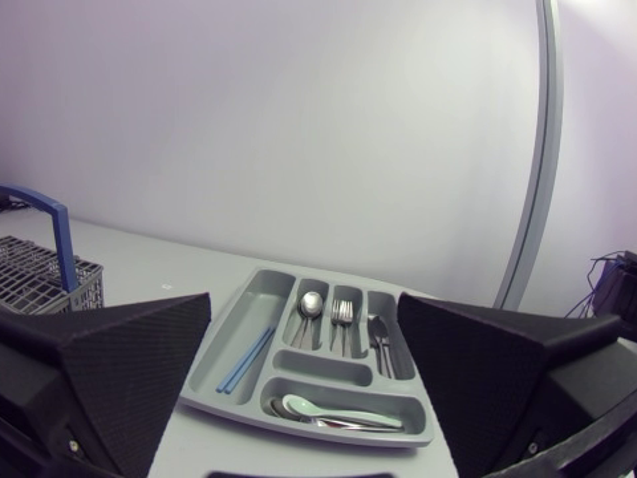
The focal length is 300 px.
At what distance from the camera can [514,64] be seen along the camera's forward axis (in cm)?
69.9

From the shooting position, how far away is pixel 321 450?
0.867 feet

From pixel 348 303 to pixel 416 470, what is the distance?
1.218ft

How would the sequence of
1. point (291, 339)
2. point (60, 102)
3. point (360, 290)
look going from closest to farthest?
1. point (291, 339)
2. point (360, 290)
3. point (60, 102)

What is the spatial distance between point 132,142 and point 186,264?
16.06 inches

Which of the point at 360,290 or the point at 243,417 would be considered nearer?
the point at 243,417

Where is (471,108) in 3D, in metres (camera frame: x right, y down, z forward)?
(0.451, -0.374, 0.739)

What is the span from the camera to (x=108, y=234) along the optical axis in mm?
717

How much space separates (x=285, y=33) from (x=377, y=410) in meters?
0.840

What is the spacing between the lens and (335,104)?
2.377 feet

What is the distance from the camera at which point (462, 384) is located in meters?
0.064

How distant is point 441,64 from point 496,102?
0.216 m

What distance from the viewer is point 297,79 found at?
70.1cm

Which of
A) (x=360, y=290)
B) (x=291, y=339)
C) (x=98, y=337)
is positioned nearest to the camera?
(x=98, y=337)

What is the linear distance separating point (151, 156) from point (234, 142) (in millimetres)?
247

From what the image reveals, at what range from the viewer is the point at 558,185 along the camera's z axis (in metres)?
0.786

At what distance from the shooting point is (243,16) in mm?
639

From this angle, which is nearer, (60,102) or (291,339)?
(291,339)

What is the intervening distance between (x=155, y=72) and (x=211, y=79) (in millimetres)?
179

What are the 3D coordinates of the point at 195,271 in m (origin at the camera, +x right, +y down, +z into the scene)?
(-0.275, 0.075, 0.638)

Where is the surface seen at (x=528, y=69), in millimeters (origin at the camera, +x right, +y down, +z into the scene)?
(710, -548, 703)

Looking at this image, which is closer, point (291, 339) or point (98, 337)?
point (98, 337)

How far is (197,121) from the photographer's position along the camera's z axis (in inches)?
28.13
